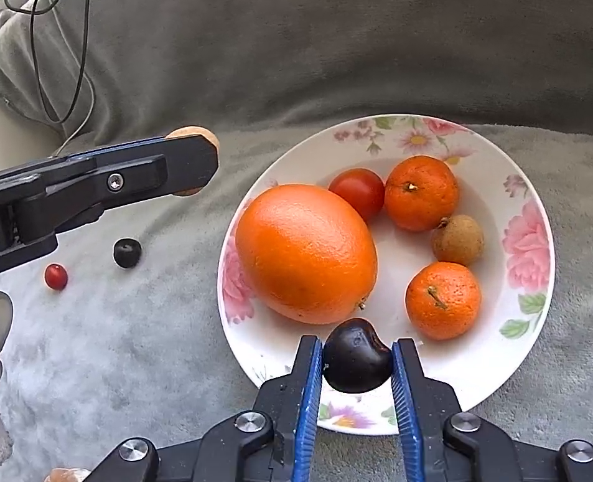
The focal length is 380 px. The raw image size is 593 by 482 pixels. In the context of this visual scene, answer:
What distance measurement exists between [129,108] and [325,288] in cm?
35.2

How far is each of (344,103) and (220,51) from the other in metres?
0.109

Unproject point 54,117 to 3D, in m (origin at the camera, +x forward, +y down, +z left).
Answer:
(0.442, -0.171, 0.346)

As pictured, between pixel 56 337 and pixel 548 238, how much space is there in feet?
1.294

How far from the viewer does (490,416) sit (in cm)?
15.7

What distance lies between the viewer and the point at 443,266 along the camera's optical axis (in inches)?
6.74

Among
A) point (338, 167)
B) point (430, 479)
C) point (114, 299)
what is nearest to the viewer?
point (430, 479)

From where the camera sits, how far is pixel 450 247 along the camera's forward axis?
0.178m

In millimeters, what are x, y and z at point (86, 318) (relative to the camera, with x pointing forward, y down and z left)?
(299, 66, 188)

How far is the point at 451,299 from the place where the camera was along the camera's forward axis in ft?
0.523

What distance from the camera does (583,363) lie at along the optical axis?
0.148m

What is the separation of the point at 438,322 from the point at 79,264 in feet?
1.066

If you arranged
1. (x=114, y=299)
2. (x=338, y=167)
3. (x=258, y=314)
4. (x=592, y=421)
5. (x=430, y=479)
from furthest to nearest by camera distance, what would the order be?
(x=114, y=299) > (x=338, y=167) > (x=258, y=314) > (x=592, y=421) > (x=430, y=479)

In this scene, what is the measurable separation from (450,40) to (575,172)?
11.5 cm

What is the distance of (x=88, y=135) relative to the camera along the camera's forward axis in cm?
45.3

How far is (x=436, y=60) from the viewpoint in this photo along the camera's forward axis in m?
0.222

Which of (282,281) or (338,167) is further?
(338,167)

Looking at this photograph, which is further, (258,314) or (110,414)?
(110,414)

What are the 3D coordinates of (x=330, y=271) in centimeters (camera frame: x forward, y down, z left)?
(16.9, 1.4, -1.5)

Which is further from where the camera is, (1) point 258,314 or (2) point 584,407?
(1) point 258,314

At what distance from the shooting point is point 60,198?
8.3cm

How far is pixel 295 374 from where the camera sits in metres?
0.099

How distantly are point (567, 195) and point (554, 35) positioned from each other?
0.099 meters
